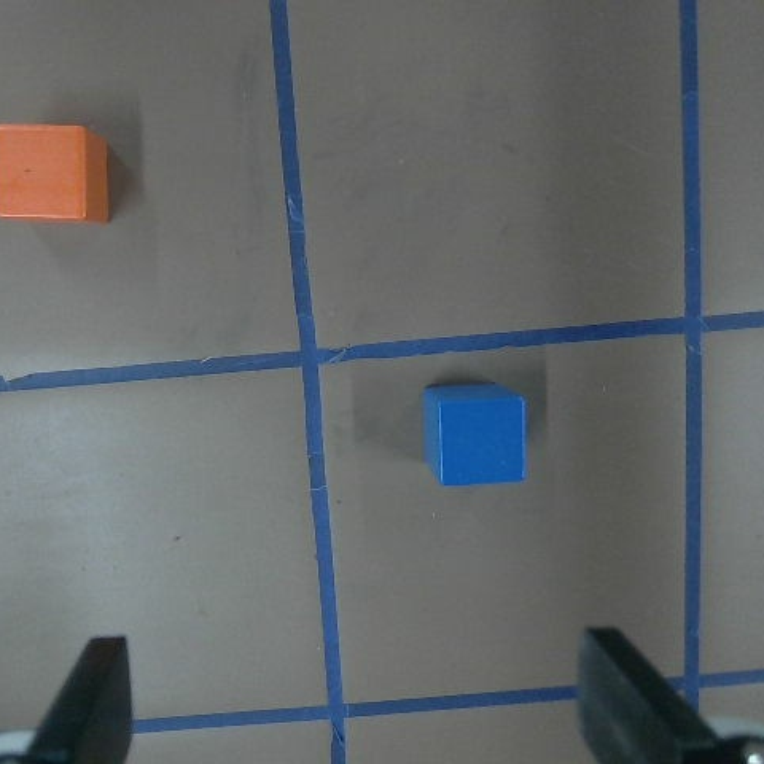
How far sideways must you move the gripper to be aligned with the blue block at (473, 420)? Give it in m. Positive means left. -> -0.087
How far off is the orange block at (48, 166) from whoever took this picture? Give it in m. -> 0.394
Relative to the hand, does the orange block at (48, 166) fall on the left or right? -> left
How far forward until the jaws are level with the blue block at (473, 420)? Give it in m. -> 0.257
